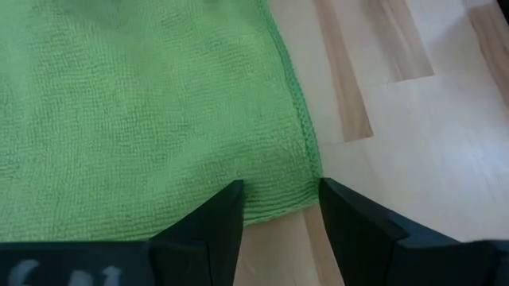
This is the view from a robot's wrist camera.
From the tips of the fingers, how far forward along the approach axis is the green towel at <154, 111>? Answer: 1.0 inches from the fingertips.
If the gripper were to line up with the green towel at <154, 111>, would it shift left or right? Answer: It's left for the green towel at <154, 111>.
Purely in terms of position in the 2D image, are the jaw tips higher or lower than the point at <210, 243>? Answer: In the 2D image, the jaw tips appear higher than the point at <210, 243>.
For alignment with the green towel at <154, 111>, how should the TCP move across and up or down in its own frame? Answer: Go 2.4 inches to the left and 1.1 inches up.
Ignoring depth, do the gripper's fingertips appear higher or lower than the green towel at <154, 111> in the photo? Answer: In the photo, the gripper's fingertips appear lower than the green towel at <154, 111>.
